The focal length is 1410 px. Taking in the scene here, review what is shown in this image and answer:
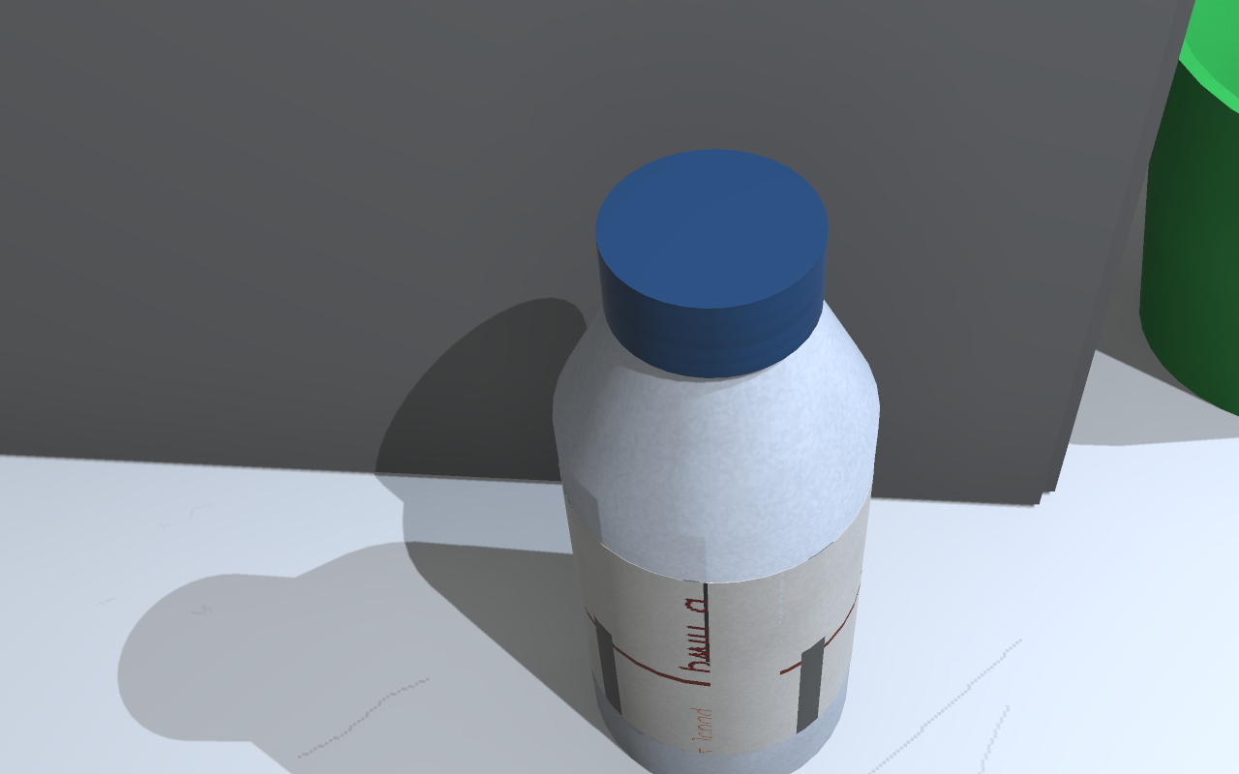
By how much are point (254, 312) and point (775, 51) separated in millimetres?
116

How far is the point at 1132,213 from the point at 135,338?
187 millimetres

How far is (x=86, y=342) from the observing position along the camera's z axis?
282mm

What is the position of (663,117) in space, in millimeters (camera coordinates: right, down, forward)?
(7, -43, 223)

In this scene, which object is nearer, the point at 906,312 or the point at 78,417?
the point at 906,312

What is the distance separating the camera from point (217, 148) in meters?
0.239

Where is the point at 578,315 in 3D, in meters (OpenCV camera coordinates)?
(-0.008, -0.013, 0.261)

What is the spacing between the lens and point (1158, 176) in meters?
0.283

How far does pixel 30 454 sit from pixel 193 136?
113 millimetres

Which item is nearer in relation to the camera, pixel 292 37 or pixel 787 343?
pixel 787 343

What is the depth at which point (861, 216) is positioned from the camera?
235 millimetres

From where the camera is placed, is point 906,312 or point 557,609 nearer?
point 906,312

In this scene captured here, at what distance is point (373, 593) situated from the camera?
0.287m

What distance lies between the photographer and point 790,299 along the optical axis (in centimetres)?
17.6

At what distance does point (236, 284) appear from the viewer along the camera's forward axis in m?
0.264

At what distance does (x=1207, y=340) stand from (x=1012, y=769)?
3.96 inches

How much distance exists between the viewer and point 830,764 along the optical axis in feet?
0.842
